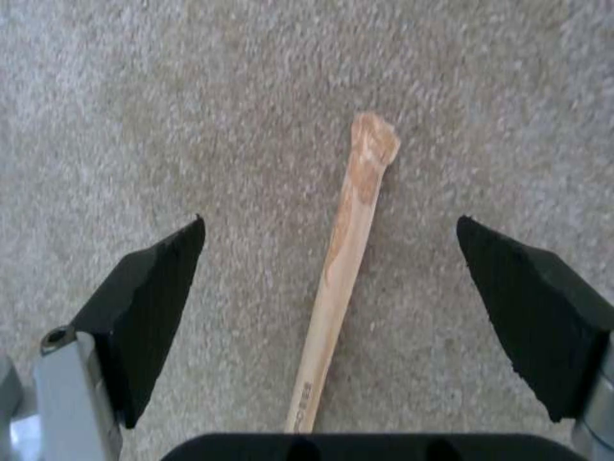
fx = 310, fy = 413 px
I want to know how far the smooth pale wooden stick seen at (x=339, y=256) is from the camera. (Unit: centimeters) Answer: 15.4 cm
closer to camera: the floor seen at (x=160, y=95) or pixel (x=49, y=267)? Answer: The floor seen at (x=160, y=95)
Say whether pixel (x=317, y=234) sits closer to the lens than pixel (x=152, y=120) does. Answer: Yes
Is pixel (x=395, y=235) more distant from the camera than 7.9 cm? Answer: Yes
